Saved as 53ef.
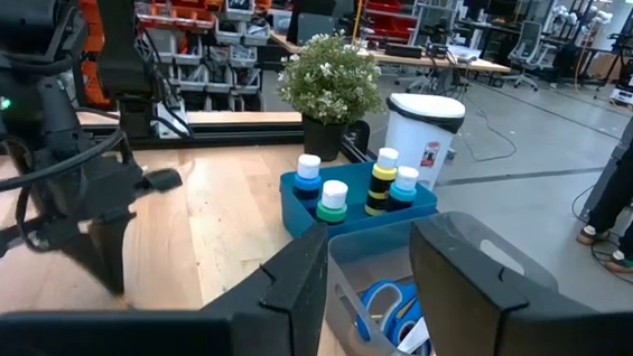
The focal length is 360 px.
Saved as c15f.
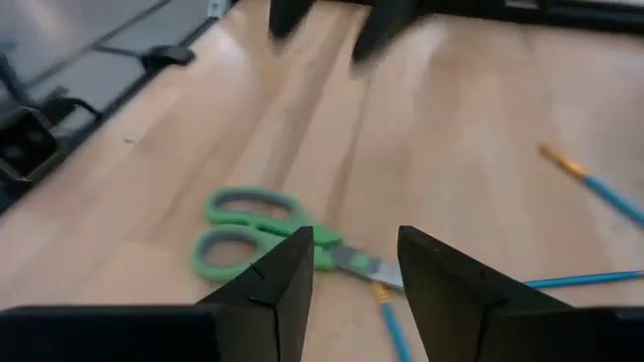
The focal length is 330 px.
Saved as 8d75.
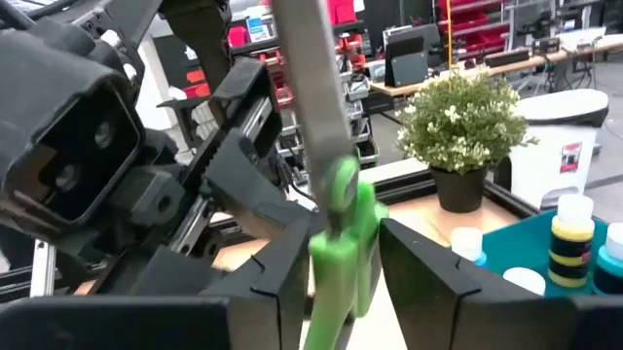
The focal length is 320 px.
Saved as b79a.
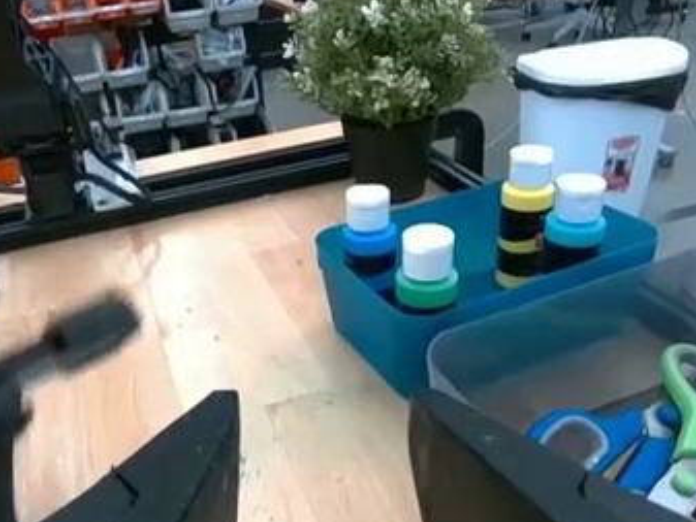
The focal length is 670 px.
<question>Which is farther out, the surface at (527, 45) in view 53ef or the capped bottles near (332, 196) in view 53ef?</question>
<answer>The surface at (527, 45) in view 53ef.</answer>
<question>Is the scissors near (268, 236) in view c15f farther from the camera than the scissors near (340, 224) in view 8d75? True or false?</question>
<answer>True.</answer>
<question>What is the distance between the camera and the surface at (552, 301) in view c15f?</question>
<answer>About 0.06 m.</answer>
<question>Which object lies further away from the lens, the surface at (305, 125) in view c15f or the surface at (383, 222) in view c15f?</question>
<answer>The surface at (305, 125) in view c15f.</answer>
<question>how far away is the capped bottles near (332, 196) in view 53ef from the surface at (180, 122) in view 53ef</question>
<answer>About 0.40 m.</answer>
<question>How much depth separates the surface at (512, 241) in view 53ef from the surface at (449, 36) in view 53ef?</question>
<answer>About 1.33 m.</answer>
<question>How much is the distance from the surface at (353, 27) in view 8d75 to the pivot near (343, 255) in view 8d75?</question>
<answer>About 2.11 m.</answer>
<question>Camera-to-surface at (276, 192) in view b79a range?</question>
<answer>About 0.69 m.</answer>
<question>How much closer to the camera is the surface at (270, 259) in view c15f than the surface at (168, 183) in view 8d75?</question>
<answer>0.05 m.</answer>
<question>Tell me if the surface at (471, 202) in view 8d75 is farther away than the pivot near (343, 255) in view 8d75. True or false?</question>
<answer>True.</answer>
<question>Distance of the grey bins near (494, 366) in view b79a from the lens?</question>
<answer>About 0.39 m.</answer>
